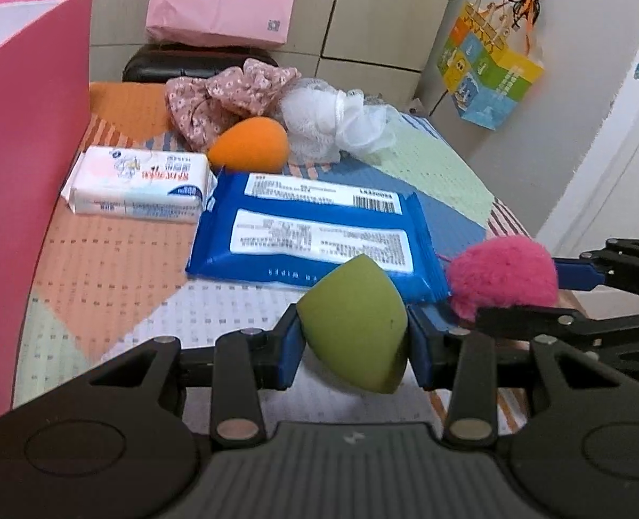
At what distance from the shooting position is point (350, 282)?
5.20 inches

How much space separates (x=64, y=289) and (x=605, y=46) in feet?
2.763

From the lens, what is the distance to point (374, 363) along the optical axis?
0.130 m

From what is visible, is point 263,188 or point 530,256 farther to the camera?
point 263,188

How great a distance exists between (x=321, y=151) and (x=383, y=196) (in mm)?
67

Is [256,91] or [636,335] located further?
[256,91]

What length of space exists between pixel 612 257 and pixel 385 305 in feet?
0.514

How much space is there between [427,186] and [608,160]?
58.9 centimetres

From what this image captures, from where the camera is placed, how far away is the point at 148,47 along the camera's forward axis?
752mm

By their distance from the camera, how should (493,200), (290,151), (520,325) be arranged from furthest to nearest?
(493,200) > (290,151) > (520,325)

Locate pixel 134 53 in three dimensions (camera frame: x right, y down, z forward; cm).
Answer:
(-47.2, -49.3, 81.1)

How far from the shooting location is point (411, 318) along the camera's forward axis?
13.5 cm

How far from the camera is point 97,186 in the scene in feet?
0.621

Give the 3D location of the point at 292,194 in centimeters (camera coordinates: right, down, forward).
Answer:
(-1.5, -3.6, 22.0)

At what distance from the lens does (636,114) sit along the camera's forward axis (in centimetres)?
54.2

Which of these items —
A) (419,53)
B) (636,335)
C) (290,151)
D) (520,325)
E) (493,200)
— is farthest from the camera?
(419,53)

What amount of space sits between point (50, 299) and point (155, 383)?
0.123m

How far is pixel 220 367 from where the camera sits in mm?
89

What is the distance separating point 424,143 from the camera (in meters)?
0.367

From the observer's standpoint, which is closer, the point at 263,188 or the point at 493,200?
the point at 263,188

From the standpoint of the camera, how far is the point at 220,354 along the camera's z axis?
0.318 ft

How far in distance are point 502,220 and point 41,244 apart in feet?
1.054

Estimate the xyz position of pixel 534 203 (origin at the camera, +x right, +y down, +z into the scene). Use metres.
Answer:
(0.456, -0.113, 0.750)
